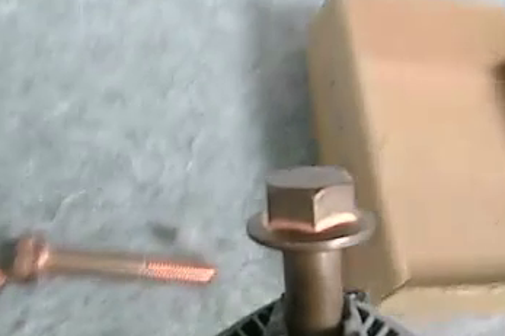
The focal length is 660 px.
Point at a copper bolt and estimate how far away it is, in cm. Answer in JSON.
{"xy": [38, 258], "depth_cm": 24.1}
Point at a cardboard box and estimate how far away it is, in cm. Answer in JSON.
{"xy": [466, 114], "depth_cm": 37.8}
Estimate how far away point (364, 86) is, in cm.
28.8
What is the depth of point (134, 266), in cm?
25.8
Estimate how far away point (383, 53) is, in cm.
36.8
